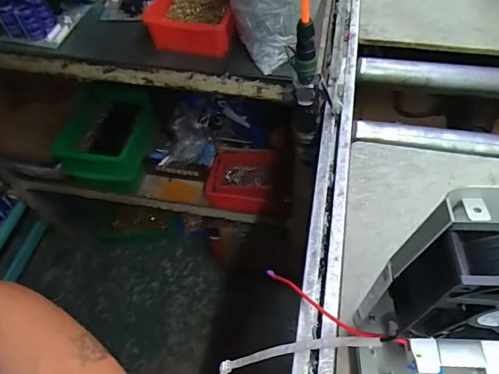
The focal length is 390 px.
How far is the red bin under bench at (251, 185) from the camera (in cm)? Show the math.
Opposite edges: (205, 183), (288, 183)
Actual size ≈ 19.7 cm
Apparent size = 288 - 205 = 83 px
Distance from the camera = focal length * actual size / apparent size = 390 * 19.7 / 83 = 92.6 cm
